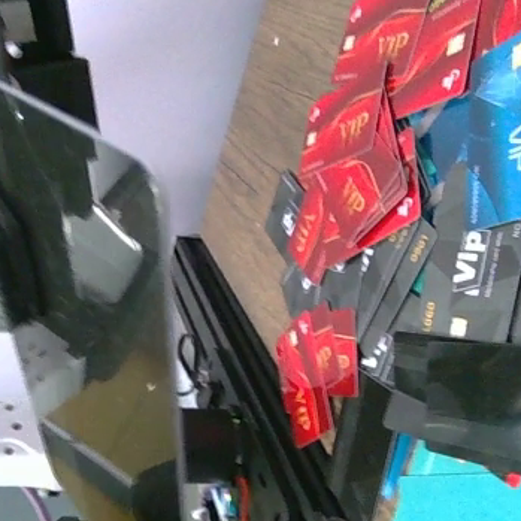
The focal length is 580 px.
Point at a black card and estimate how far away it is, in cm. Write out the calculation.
Location: (285, 209)
Edges: (277, 247), (291, 172)
Size in the image = √((291 − 277)² + (247 − 172)²) = 76 px
Physical size ≈ 5.8 cm
Distance from the camera = focal length × physical size ÷ size in the image = 580 × 5.8 ÷ 76 = 44.3 cm
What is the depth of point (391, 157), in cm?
31.7
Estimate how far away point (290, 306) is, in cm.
43.4
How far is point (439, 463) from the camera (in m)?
0.287
